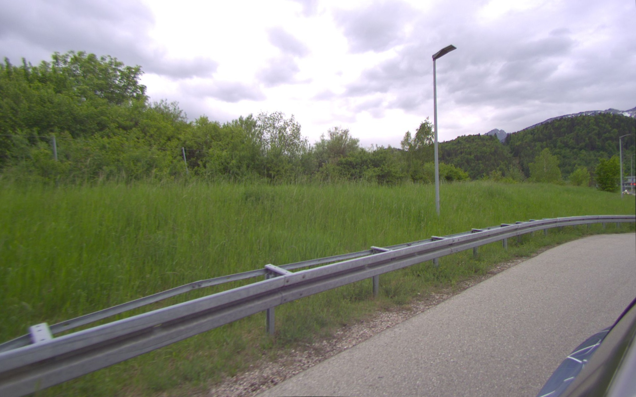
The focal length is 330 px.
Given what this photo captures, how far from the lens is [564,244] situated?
32.3 ft

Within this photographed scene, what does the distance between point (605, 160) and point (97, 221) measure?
67.9m

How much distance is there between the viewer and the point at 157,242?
16.6ft

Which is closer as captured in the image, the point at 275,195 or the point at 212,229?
the point at 212,229

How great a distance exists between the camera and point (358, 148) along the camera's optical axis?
2200 cm

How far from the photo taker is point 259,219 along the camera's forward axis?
24.1 feet

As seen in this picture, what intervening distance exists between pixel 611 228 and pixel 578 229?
2790 mm

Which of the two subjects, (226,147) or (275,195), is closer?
(275,195)

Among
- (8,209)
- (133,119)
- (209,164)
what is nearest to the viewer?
(8,209)

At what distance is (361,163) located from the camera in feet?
65.8

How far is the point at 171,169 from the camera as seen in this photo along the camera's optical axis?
40.1 feet

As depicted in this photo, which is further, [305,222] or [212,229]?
[305,222]

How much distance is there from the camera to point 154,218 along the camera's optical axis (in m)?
5.95

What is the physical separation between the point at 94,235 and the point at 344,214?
18.0ft

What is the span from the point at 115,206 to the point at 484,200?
595 inches

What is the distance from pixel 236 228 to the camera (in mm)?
6193

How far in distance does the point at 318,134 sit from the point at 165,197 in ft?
53.7

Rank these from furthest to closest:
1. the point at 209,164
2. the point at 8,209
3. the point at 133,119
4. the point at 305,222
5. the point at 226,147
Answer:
the point at 133,119
the point at 226,147
the point at 209,164
the point at 305,222
the point at 8,209

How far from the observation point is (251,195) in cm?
779

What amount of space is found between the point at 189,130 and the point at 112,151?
16.6ft

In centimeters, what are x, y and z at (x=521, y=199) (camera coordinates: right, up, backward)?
(1117, -27, -1765)

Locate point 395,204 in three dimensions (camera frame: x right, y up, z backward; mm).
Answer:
(2627, -293, -10589)

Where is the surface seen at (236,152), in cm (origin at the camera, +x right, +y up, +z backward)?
(-308, 161, -1307)
